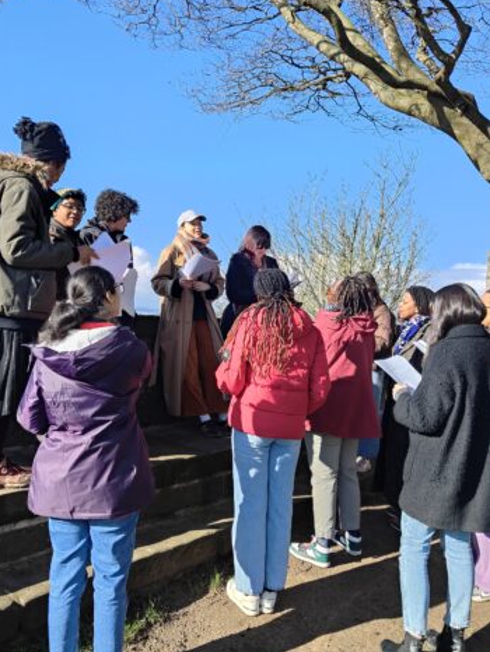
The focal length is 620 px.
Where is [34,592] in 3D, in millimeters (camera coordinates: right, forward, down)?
(-1072, 3167, 1354)

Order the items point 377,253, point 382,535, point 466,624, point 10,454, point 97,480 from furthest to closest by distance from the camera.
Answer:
point 377,253 > point 382,535 > point 10,454 > point 466,624 > point 97,480

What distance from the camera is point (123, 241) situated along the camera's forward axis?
14.4 feet

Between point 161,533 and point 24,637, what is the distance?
1.11 metres

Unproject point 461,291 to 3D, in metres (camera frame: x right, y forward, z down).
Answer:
(1.12, 3.18, -0.18)

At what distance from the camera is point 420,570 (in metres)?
3.25

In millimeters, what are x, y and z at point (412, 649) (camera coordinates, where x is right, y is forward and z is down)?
(860, 3232, 1666)

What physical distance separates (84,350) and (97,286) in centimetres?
30

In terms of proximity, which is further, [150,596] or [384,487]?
[384,487]

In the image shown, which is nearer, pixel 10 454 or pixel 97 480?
pixel 97 480

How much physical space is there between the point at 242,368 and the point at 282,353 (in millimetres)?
258

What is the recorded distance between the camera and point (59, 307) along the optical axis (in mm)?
2719

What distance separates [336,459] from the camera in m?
4.31

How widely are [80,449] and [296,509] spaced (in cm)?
271

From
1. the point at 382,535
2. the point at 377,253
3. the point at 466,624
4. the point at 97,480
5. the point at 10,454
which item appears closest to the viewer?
the point at 97,480

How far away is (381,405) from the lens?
17.8 feet

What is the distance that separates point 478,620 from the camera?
3863mm

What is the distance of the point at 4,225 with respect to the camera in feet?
10.9

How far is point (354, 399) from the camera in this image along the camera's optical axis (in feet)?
13.9

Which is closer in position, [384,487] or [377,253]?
[384,487]

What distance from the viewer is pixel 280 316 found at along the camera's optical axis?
11.5 feet

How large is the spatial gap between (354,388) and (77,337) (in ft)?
7.26

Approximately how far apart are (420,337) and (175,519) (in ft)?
7.39
